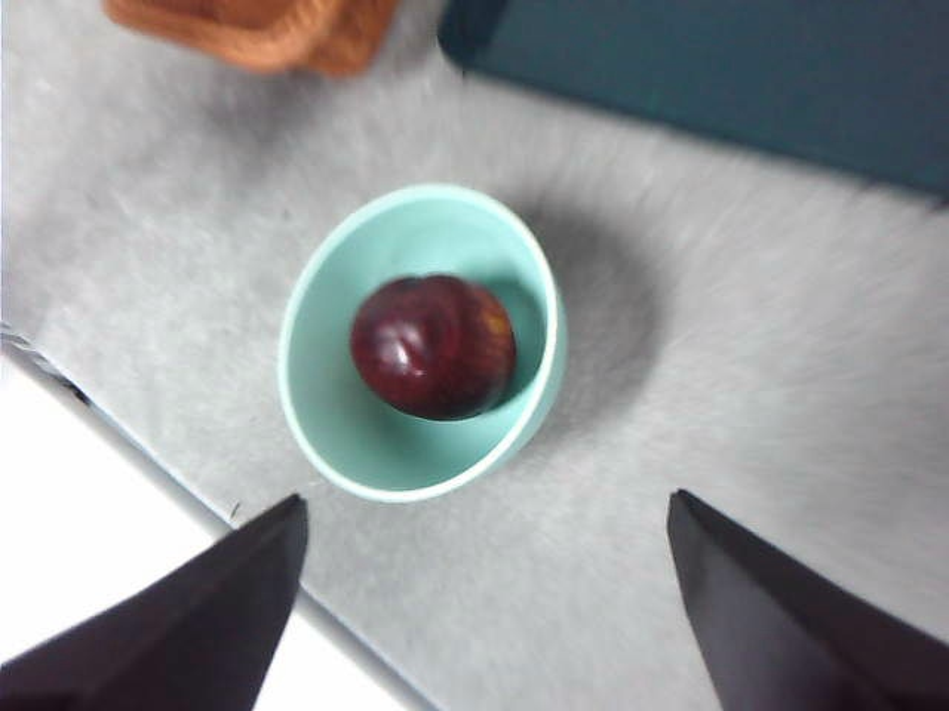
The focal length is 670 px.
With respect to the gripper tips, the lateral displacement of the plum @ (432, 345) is 2.0 cm left.
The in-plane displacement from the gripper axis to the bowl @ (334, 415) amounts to 6.3 cm left and 5.1 cm down.
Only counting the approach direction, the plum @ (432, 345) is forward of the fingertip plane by 12.2 cm.
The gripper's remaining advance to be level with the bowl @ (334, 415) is 14.4 cm.
